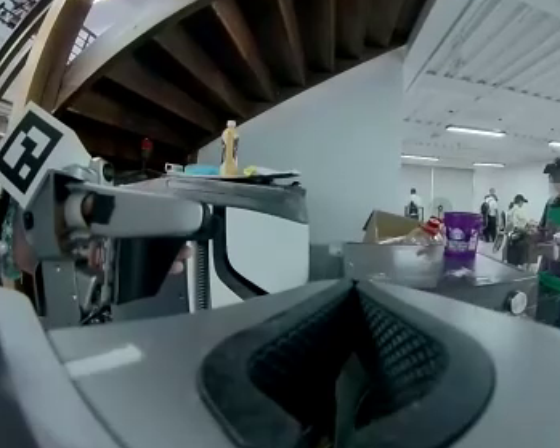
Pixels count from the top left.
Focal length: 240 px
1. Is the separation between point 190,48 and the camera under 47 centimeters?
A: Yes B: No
B: No
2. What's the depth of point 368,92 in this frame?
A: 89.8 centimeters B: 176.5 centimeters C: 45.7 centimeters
B: 176.5 centimeters
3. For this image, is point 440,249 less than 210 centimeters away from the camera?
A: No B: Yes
B: Yes
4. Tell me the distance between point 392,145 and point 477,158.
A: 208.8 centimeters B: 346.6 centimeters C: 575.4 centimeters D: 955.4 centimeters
B: 346.6 centimeters
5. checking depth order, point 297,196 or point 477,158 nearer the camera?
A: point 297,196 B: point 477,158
A: point 297,196
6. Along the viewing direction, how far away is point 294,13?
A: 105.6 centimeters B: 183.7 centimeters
A: 105.6 centimeters
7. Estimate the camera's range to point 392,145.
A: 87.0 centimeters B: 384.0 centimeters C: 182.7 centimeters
C: 182.7 centimeters
